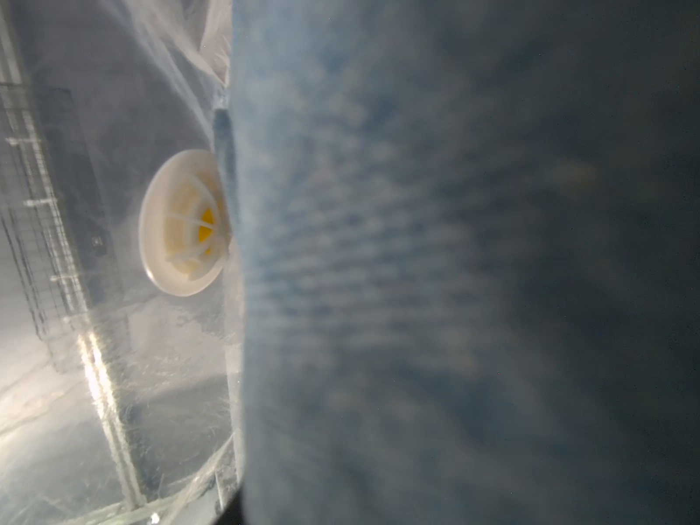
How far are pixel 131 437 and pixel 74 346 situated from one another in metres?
0.217

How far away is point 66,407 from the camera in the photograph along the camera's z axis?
558 millimetres

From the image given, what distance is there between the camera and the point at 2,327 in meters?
0.494

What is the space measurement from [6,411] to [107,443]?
17.4 cm

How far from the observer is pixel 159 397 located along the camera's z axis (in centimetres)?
61.7

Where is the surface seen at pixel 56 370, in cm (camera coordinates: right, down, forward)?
(-54.7, 18.9, 53.8)

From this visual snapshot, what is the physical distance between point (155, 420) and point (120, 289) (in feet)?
0.913

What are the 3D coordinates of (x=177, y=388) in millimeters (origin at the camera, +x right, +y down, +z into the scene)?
(-371, 253, 627)

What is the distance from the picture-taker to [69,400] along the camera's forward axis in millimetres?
558

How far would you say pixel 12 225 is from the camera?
46.7 centimetres

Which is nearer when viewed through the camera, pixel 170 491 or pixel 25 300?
pixel 25 300

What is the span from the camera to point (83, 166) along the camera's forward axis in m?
0.485

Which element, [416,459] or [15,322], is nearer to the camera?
[416,459]

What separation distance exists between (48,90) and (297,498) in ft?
2.171

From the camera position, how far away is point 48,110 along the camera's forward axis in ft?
1.480

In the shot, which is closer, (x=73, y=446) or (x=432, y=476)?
(x=432, y=476)

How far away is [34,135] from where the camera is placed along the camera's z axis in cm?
45.0
